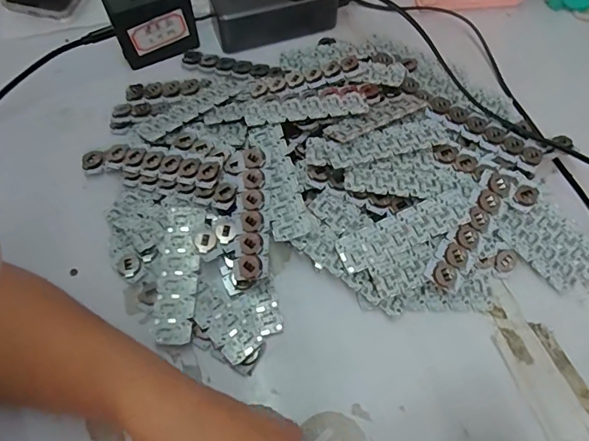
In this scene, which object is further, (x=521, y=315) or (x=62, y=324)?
(x=521, y=315)

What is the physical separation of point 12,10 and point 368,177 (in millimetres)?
432

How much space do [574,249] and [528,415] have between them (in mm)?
141

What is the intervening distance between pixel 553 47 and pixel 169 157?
427 mm

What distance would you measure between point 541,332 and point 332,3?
371 mm

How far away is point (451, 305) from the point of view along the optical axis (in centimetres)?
39.1

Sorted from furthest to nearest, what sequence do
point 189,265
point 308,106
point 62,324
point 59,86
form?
point 59,86 > point 308,106 > point 189,265 > point 62,324

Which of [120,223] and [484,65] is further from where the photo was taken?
[484,65]

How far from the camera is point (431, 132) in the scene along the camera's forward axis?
41.6 cm

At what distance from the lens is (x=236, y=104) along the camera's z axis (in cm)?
45.5

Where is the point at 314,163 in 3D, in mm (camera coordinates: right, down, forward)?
(17, -48, 403)

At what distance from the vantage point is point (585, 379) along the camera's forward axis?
37.1 cm

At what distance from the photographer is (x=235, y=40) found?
501 mm

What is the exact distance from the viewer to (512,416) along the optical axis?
0.362 m

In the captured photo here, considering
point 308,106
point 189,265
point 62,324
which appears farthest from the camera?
point 308,106

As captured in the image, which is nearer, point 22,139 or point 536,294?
point 536,294

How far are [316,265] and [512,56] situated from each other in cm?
32.0

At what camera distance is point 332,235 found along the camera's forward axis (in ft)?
1.270

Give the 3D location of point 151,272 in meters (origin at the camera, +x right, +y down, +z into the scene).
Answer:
(-0.117, 0.041, 0.395)

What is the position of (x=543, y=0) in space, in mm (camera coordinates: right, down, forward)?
(293, -260, 551)

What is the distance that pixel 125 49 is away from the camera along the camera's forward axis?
47.0 centimetres

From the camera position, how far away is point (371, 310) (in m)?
0.388

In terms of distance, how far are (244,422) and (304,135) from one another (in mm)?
240
